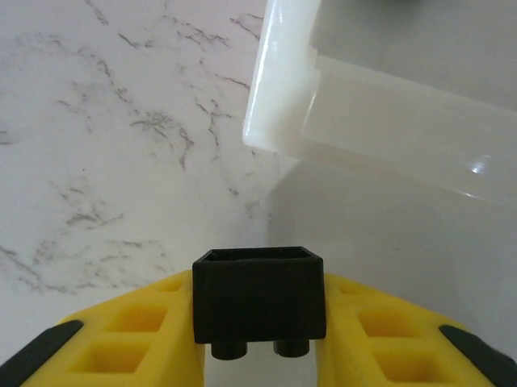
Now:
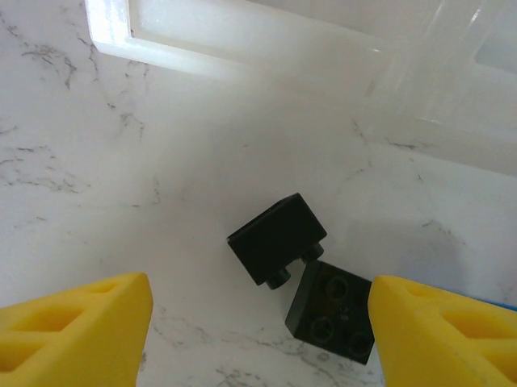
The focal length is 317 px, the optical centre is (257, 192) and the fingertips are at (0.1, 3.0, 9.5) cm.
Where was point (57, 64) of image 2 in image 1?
[171, 136]
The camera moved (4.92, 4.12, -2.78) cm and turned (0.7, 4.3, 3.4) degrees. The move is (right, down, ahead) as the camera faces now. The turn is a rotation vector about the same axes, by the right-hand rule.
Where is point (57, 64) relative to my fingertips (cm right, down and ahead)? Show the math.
In image 1: (171, 136)
Lens distortion: small
Without the rotation = (171, 136) rotated by (-0.7, -4.3, -3.4) degrees = (142, 145)
Shift in x = 142 − 57 = 85 px
Pixels from centre = 142 − 257 = -115 px
Depth = (focal length × move right − pixels from centre × move ahead) ÷ shift = (317 × 4.92 − (-115) × (-2.78)) ÷ 85 = (1559.64 − 319.7) ÷ 85 = 1239.94 ÷ 85 = 14.6 cm
Right of the camera = (x − centre x) × depth ÷ focal length = (57 − 257) × 14.6 ÷ 317 = -9.2 cm
Down from the camera = (y − centre y) × depth ÷ focal length = (64 − 192) × 14.6 ÷ 317 = -5.9 cm
Offset = (right, down, depth) − fingertips = (-9.2, -5.9, 14.6) − (0.1, 3.0, 9.5) = (-9.3, -8.9, 5.1) cm
Is that point where the fingertips would close? no
